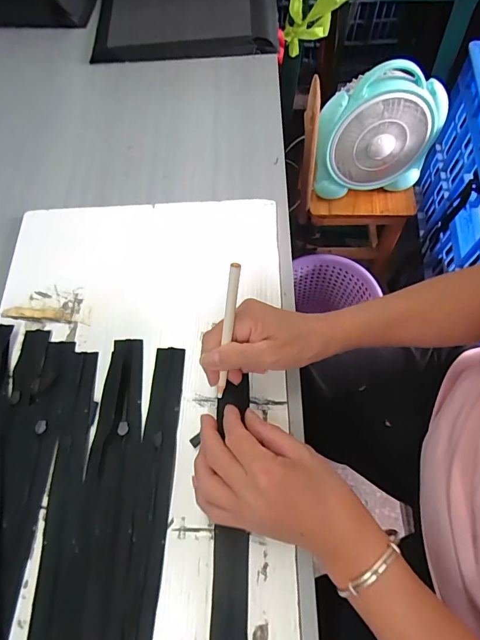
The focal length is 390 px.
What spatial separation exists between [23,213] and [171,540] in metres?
0.428

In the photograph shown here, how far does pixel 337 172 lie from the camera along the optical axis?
31.53 inches

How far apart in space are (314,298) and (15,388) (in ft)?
2.568

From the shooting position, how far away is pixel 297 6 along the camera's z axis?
0.665 metres

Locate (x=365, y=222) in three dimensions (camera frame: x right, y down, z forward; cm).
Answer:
(27.4, -21.3, 87.7)

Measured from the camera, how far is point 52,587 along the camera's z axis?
327 mm

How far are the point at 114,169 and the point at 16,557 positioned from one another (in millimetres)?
444

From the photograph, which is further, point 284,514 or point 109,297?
point 109,297

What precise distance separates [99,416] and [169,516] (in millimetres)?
115

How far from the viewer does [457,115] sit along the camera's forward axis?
863 mm

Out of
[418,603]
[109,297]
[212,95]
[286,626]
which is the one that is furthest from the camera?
[212,95]

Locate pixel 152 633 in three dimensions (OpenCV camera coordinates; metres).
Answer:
(-0.072, 0.256, 0.318)

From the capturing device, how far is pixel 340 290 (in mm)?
1015

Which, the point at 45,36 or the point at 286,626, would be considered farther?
the point at 45,36

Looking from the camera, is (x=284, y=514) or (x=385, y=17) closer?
(x=284, y=514)

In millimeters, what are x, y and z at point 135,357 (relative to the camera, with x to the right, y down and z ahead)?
(-110, 40, 409)

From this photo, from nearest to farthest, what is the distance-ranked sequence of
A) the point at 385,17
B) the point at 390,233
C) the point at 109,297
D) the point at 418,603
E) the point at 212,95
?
the point at 418,603, the point at 109,297, the point at 212,95, the point at 390,233, the point at 385,17

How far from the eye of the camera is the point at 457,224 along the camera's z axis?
33.21 inches

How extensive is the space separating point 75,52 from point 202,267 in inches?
17.91

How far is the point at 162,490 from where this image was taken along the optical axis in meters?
0.355

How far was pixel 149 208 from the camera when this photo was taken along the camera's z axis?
1.586ft

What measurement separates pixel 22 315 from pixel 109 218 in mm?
151

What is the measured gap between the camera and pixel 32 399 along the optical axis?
1.278 ft
